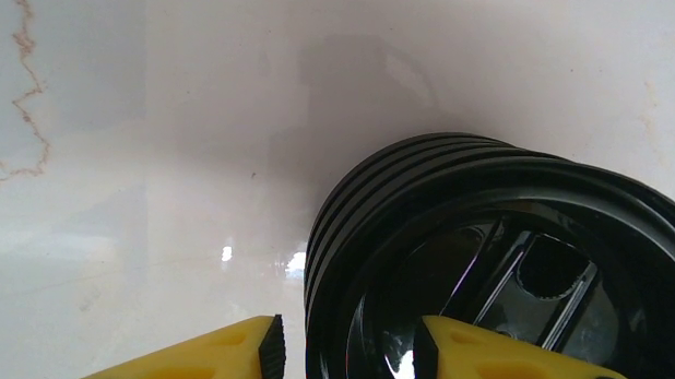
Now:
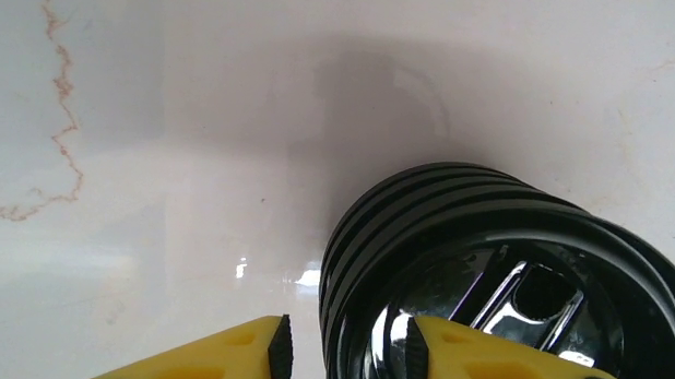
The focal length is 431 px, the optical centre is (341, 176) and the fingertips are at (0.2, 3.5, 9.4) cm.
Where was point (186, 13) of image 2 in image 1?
out of view
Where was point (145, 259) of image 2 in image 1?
[123, 240]
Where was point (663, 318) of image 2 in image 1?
out of view
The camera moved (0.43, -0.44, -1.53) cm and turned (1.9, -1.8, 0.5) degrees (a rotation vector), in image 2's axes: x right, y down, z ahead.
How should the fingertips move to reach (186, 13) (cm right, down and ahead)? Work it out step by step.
Same point in image 1: out of view, so can't triangulate
Depth by eye ≈ 15.4 cm
Right of the camera = (x − centre x) × depth ÷ focal length = (186 − 341) × 15.4 ÷ 431 = -5.5 cm
Down from the camera = (y − centre y) × depth ÷ focal length = (13 − 176) × 15.4 ÷ 431 = -5.8 cm
From the fingertips = (right, down, depth) − fingertips = (-5.5, -5.8, 15.4) − (0.2, 3.5, 9.4) = (-5.7, -9.3, 6.0) cm
Between the fingers? no
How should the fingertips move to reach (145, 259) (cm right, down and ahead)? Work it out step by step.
Same point in image 1: (123, 240)
Lens distortion: small
With the camera's turn undone = (123, 240) rotated by (-1.9, 1.8, -0.5) degrees = (139, 255)
Parallax in x = 139 − 145 = -6 px, too small to triangulate
Depth by eye ≈ 17.4 cm
Right of the camera = (x − centre x) × depth ÷ focal length = (145 − 341) × 17.4 ÷ 431 = -7.9 cm
Down from the camera = (y − centre y) × depth ÷ focal length = (259 − 176) × 17.4 ÷ 431 = 3.4 cm
From the fingertips = (right, down, depth) − fingertips = (-7.9, 3.4, 17.4) − (0.2, 3.5, 9.4) = (-8.1, -0.1, 8.0) cm
Between the fingers? no
